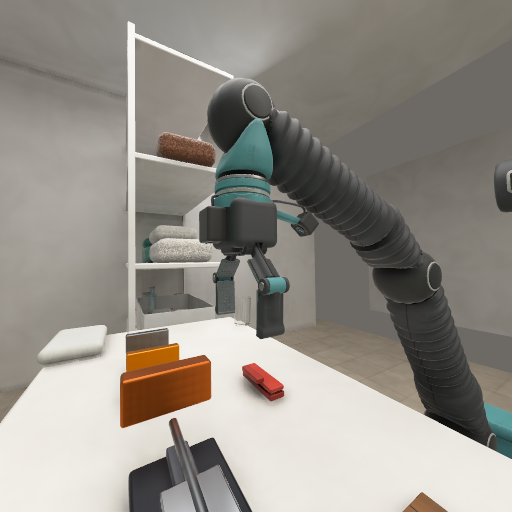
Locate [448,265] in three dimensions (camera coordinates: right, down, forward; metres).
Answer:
(2.822, 0.139, 3.339)

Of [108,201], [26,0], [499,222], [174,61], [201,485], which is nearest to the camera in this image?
[201,485]

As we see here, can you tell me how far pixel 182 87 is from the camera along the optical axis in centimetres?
140.5

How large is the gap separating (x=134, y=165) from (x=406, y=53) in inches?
87.15

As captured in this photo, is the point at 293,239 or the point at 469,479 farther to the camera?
the point at 293,239

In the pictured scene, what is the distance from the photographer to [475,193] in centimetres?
308.2

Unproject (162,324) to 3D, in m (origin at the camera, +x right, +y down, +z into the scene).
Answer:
(-0.525, 0.384, 1.278)

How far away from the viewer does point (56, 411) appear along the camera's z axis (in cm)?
36.8

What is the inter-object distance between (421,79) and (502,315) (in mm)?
2953

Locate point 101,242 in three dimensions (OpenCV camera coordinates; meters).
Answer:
(-1.408, -0.123, 2.075)

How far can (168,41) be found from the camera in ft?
5.439

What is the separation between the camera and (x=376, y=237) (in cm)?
34.6

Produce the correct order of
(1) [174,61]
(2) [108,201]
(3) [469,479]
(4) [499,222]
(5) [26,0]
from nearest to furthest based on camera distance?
(3) [469,479], (1) [174,61], (5) [26,0], (2) [108,201], (4) [499,222]

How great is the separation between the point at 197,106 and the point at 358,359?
2.563 m

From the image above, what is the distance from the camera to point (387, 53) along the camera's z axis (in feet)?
5.836

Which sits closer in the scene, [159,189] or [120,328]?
[159,189]

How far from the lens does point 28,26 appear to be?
60.62 inches

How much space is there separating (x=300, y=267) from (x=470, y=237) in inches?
92.52

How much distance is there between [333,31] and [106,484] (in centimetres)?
238.1

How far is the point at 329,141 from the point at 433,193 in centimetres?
187.5

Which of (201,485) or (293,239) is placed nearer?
(201,485)

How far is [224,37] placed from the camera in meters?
1.634

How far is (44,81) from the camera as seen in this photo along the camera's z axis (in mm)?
1905
